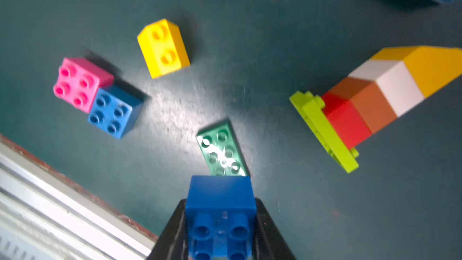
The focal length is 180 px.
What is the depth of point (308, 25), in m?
0.146
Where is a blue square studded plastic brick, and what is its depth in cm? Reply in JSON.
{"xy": [115, 108], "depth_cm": 15.1}
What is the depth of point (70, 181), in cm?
19.8
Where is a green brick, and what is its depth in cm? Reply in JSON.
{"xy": [216, 139], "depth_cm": 16.4}
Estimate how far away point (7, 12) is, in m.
0.161
